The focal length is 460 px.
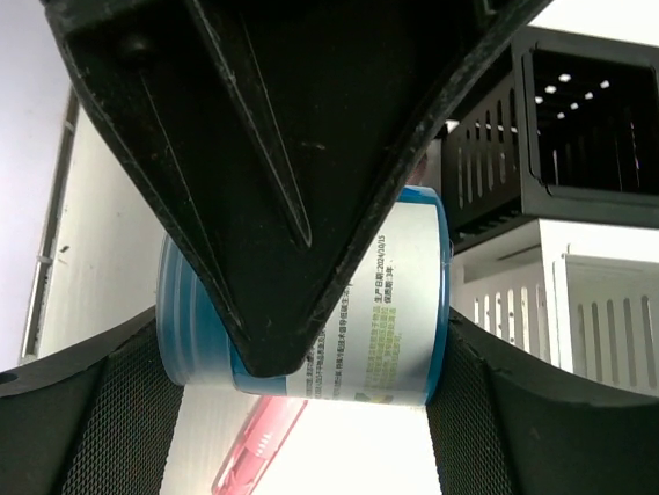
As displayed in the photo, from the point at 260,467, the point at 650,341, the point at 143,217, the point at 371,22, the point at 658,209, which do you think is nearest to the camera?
the point at 371,22

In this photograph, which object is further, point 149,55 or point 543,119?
point 543,119

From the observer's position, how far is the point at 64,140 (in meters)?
0.310

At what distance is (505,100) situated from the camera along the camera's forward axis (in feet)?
0.816

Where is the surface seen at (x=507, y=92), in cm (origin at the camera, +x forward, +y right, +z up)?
(24.6, 9.7, 8.4)

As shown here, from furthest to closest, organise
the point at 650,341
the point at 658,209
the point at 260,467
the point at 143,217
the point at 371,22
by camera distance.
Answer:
the point at 143,217, the point at 260,467, the point at 650,341, the point at 658,209, the point at 371,22

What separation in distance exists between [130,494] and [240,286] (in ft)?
0.177

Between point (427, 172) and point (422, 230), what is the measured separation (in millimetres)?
260

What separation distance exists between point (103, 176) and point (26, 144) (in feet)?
0.181

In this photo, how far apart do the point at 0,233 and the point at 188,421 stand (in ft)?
0.566

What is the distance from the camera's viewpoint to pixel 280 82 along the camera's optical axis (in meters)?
0.069

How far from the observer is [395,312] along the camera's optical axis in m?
0.104

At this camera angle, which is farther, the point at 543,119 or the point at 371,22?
the point at 543,119

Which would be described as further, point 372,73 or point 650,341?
point 650,341

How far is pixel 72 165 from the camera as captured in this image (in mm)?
309

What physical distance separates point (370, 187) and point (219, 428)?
0.856ft

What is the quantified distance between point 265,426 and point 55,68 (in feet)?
0.947

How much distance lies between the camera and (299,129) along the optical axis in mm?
72

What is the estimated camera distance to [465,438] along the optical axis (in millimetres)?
94

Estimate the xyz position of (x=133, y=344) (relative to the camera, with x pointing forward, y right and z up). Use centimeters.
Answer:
(9.7, -4.2, -2.1)

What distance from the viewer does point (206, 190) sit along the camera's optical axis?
76 millimetres

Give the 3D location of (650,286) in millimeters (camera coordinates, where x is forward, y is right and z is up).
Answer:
(254, 181, -22)

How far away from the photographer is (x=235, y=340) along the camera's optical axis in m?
0.091
